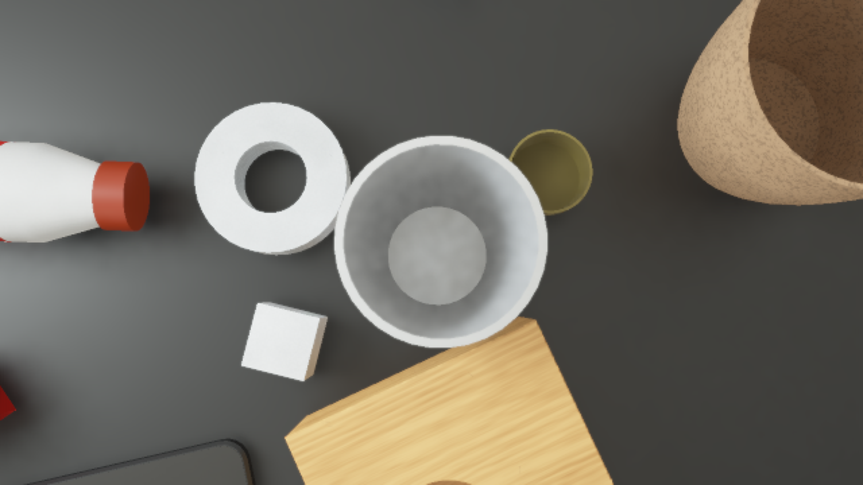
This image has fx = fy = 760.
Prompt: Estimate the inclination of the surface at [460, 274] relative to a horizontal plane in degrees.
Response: 0

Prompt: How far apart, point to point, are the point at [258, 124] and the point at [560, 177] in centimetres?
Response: 13.8

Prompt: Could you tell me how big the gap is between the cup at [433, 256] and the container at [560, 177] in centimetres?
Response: 1.4

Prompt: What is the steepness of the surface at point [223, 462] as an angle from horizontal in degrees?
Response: 0

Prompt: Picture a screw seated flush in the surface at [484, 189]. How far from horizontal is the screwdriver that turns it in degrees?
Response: 7

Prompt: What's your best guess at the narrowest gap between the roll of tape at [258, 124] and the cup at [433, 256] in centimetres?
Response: 2.0

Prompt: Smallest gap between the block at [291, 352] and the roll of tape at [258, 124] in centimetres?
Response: 2.2

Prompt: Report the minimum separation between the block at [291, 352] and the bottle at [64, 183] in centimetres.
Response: 6.3

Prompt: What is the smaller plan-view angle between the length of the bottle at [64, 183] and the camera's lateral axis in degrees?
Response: 2

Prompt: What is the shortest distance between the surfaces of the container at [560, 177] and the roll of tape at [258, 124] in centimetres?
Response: 7.0

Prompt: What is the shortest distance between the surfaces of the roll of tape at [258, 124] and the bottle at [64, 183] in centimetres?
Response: 2.4

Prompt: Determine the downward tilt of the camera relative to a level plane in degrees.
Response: 86

